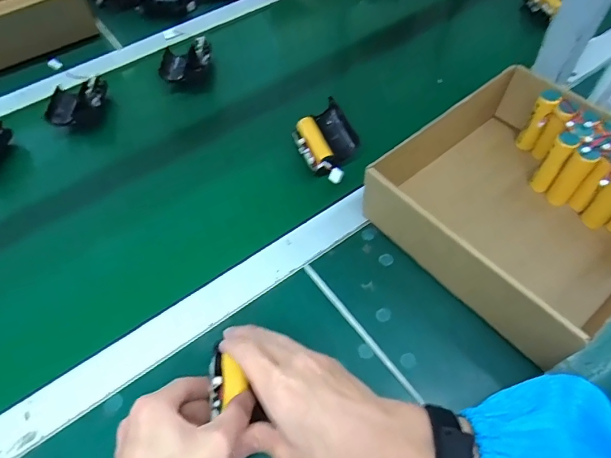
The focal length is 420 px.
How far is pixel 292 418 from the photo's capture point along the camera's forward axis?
10.68 inches

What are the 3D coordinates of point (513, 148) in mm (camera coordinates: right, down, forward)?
(254, -98, 511)

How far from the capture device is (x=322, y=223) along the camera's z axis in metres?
0.451

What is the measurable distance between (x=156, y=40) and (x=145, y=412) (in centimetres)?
53.1

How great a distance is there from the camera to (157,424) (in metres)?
0.269

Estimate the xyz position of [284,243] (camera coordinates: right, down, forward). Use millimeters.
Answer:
(-22, 15, 439)

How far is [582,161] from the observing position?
408 millimetres

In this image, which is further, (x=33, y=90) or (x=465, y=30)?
(x=465, y=30)

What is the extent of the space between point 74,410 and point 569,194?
520 millimetres

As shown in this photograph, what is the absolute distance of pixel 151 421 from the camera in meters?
0.270

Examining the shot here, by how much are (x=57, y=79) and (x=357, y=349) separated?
1.767 feet

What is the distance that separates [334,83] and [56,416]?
2.598 ft

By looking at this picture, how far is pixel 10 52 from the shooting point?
640mm

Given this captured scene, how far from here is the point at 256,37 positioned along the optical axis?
70.9cm

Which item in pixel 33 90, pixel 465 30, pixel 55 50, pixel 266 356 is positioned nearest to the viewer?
pixel 266 356

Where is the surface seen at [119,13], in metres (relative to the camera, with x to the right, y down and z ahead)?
(-0.329, -0.380, 0.739)

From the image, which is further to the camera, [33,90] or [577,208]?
[33,90]

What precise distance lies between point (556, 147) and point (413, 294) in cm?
20.5

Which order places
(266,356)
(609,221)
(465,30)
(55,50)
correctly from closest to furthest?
1. (266,356)
2. (609,221)
3. (55,50)
4. (465,30)

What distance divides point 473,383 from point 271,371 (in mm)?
182

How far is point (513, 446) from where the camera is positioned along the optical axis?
0.258 m

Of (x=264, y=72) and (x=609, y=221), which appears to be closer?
(x=609, y=221)

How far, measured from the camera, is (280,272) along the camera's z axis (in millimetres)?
427
